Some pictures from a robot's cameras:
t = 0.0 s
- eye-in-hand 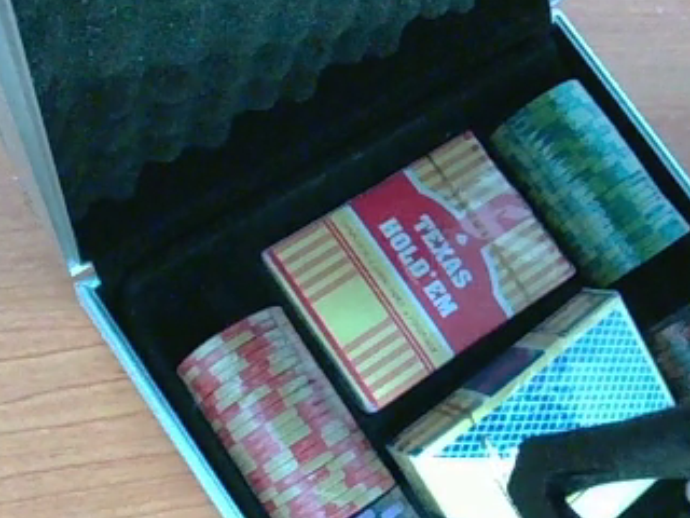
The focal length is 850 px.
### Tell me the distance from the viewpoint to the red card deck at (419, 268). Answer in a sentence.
It's about 291 millimetres away.

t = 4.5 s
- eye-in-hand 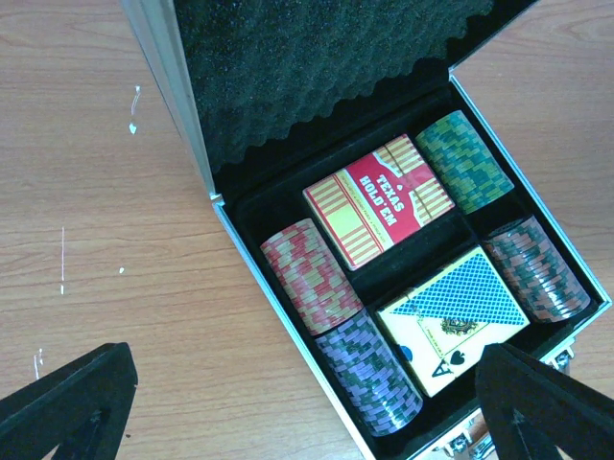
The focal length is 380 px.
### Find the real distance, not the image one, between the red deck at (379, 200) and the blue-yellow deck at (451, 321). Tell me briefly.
Approximately 96 millimetres.

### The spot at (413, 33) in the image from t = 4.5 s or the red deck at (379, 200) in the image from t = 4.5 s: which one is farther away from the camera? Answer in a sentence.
I think the red deck at (379, 200) in the image from t = 4.5 s.

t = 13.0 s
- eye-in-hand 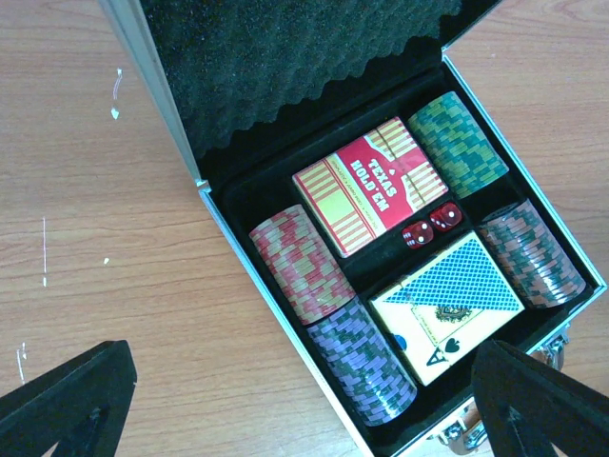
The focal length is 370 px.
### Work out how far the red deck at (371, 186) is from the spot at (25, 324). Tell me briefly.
~245 millimetres

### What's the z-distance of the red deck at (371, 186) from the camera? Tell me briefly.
Around 255 millimetres.

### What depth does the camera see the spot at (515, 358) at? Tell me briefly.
Maybe 79 millimetres.

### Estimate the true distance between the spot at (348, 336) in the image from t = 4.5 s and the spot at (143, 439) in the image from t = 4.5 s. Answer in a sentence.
It's about 151 millimetres.

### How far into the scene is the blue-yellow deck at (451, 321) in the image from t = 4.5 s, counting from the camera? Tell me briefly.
Somewhere near 254 millimetres.

